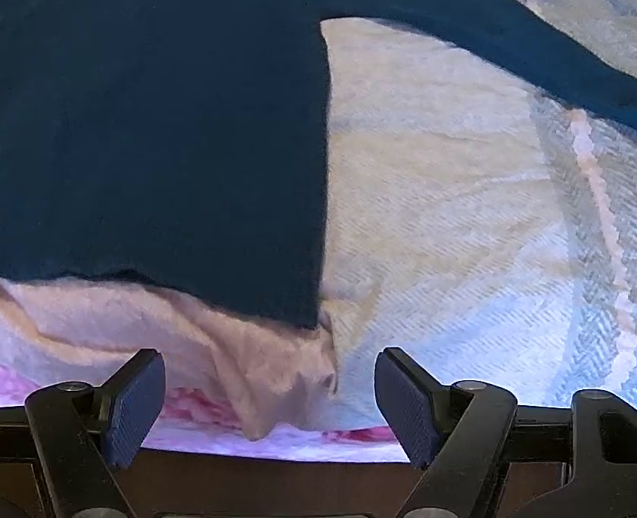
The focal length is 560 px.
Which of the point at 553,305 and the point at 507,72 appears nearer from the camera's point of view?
the point at 553,305

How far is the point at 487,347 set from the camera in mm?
380

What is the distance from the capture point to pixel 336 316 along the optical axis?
1.301ft

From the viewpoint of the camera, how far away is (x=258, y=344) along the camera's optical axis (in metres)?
0.39

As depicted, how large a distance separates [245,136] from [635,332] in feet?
1.16

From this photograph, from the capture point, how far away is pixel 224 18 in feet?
1.82

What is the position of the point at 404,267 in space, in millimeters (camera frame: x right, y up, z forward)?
(63, -7, 412)

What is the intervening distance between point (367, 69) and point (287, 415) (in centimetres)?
32.7

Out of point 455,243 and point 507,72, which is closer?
point 455,243

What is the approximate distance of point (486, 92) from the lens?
1.661 feet

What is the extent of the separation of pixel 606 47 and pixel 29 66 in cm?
65.2

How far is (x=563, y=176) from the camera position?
0.45 meters

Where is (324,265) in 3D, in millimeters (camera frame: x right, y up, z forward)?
(4, -5, 416)

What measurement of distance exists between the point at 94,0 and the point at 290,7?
9.35 inches

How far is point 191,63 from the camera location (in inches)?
20.29

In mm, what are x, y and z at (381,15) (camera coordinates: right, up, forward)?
(71, 258, 564)

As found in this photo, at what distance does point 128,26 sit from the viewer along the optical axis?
21.67 inches

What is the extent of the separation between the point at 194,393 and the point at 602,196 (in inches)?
14.71

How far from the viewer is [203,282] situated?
39.2 cm

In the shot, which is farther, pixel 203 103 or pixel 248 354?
pixel 203 103

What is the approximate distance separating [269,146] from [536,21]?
337mm
